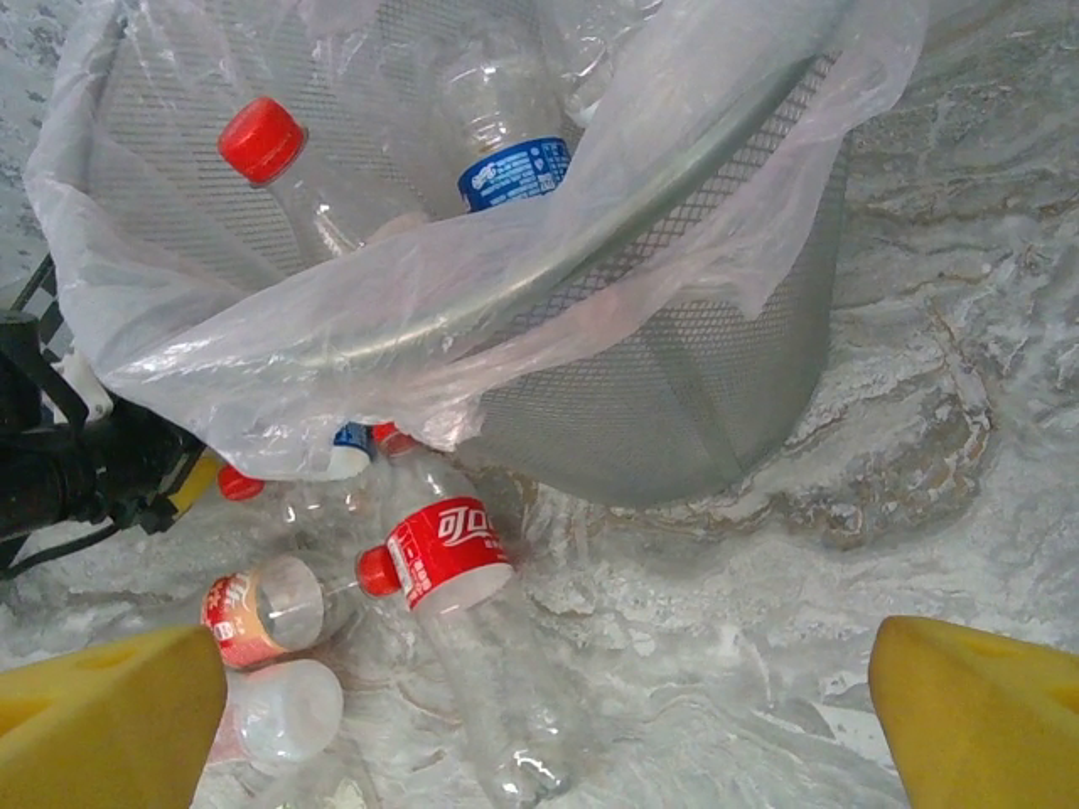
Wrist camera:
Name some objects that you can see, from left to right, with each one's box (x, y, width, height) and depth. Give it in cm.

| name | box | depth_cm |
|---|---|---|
| clear plastic bottle | [94, 549, 268, 120] | 42.0 |
| clear plastic bottle | [207, 659, 137, 110] | 37.1 |
| clear plastic bottle | [217, 96, 210, 170] | 27.0 |
| clear plastic bottle | [217, 423, 157, 115] | 48.0 |
| clear plastic bottle | [357, 425, 225, 382] | 36.2 |
| clear plastic bottle | [420, 10, 150, 202] | 30.7 |
| clear plastic bottle | [538, 0, 125, 128] | 26.4 |

